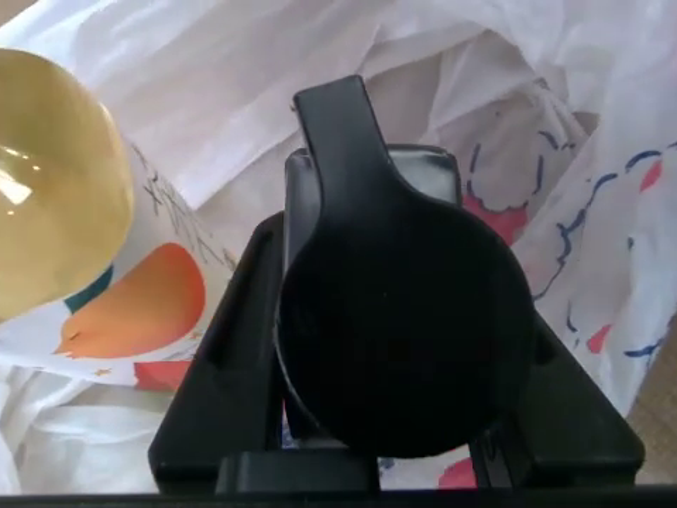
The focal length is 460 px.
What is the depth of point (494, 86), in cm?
22.1
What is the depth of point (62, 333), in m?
0.11
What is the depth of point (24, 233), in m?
0.09
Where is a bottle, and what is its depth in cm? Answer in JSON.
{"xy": [17, 230], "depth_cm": 9.3}
